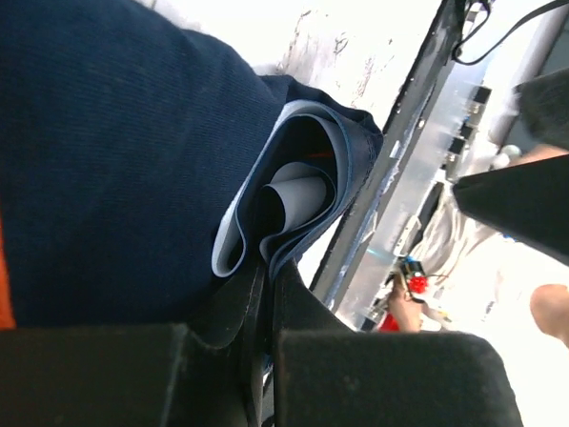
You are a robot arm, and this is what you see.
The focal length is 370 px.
[request] What is the distance between the camera and the spot at <402, 18> (mm)? Number only.
[reply] 205
[request] Checking: how far is the spot at <538, 85> from my camera right now (mm)? Number only.
[reply] 80
[request] I need to know if the spot at <538, 162> is closer than 81 millimeters to the camera. (yes/no)
[reply] No.
[request] Is the spot at <103, 5> farther from the camera than the spot at <542, 237>? (yes/no)
[reply] No.
[request] Work out how far the spot at <562, 257> is from the camera's viewpoint. (Unit: mm) Number only.
[reply] 133
[request] Distance of the spot at <260, 230> from the lens (mm)? Number only.
[reply] 119
